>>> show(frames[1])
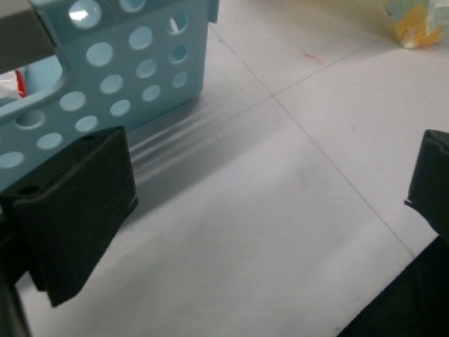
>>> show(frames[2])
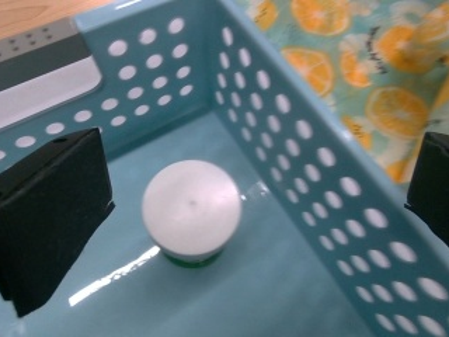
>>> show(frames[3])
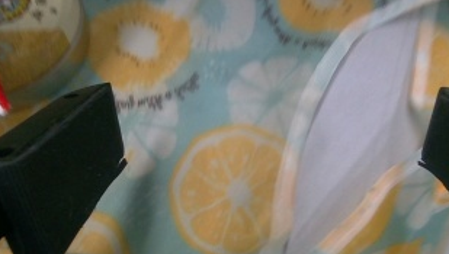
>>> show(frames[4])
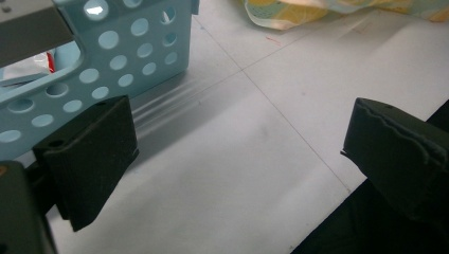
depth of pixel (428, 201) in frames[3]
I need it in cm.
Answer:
12.6cm.
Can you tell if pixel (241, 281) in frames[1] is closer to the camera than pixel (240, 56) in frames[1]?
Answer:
yes
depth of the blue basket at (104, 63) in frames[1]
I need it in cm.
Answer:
Close to 10.9cm.
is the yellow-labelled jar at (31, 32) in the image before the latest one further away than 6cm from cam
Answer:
yes
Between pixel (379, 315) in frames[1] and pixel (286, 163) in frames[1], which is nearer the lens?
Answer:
It's pixel (379, 315) in frames[1].
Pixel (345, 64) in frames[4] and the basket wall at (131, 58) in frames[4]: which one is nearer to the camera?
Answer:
The basket wall at (131, 58) in frames[4] is nearer the lens.
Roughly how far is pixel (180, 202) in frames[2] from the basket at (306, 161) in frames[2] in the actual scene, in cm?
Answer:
It comes to 5.9cm.
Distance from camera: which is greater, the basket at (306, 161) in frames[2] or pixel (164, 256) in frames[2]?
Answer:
Pixel (164, 256) in frames[2] is further away.
